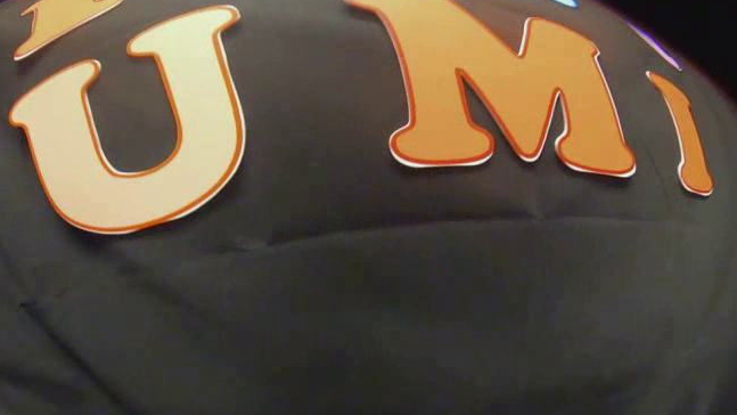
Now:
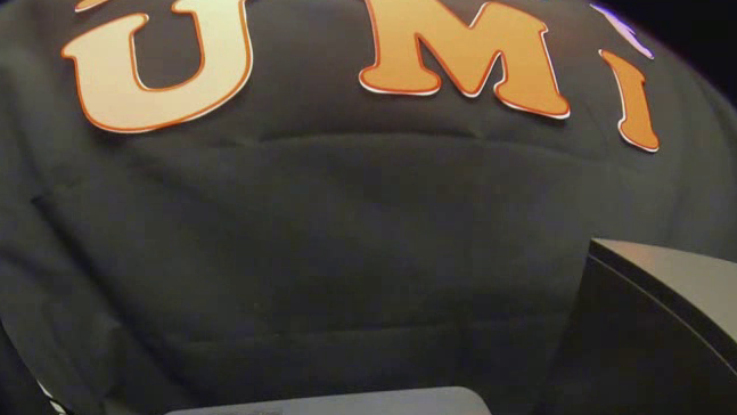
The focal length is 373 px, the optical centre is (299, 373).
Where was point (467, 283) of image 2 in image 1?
[515, 386]
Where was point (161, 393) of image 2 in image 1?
out of view
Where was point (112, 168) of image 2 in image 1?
[100, 274]
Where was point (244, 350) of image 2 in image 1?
out of view
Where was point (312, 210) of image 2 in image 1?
[340, 325]
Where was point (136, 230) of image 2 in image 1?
[140, 348]
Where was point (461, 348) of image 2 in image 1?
out of view
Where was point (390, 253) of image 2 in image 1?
[431, 366]
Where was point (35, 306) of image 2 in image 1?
out of view
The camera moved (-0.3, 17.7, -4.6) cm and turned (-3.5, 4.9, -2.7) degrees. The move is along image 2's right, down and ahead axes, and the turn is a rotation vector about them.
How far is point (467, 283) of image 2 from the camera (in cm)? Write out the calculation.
In image 1: (515, 386)
Lens distortion: too large to triangulate
Depth: about 56.0 cm
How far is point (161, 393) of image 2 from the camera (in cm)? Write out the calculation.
In image 1: out of view, so can't triangulate
Depth: about 73.0 cm
